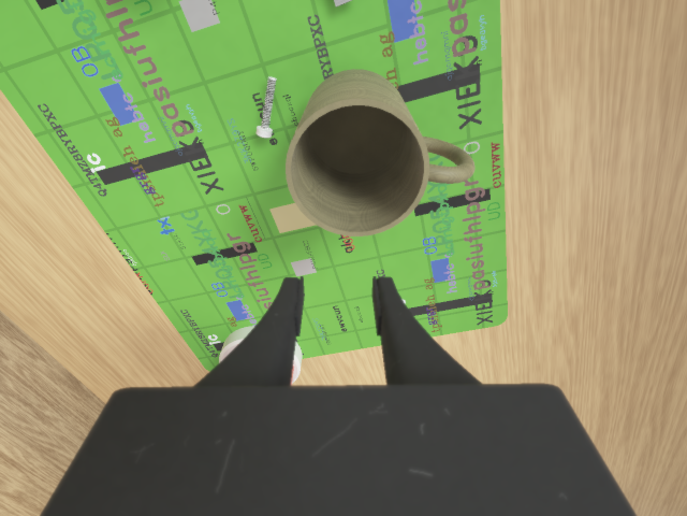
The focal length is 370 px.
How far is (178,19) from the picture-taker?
0.787 ft

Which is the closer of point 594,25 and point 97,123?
point 594,25

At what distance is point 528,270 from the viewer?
35.0 centimetres

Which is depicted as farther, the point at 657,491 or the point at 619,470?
the point at 657,491

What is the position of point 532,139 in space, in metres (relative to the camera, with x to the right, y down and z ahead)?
(0.144, -0.090, 0.280)

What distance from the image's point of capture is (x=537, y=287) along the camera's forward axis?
361 millimetres

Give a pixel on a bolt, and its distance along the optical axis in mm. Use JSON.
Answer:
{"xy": [267, 110], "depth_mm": 263}

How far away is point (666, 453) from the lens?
0.53 metres

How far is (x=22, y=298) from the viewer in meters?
0.38

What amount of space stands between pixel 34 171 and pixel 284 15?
240mm

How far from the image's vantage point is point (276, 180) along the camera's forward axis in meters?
0.30

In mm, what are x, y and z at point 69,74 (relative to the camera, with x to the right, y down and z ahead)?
(-193, -129, 260)

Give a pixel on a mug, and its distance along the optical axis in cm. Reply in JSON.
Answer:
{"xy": [364, 157], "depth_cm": 28.6}

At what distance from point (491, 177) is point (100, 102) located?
0.30 metres

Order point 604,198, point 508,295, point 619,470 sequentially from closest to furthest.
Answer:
point 604,198
point 508,295
point 619,470

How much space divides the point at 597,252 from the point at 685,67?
151 millimetres

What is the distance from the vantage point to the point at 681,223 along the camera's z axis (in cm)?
31.8

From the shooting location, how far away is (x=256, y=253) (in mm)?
343

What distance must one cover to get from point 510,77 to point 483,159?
58 mm
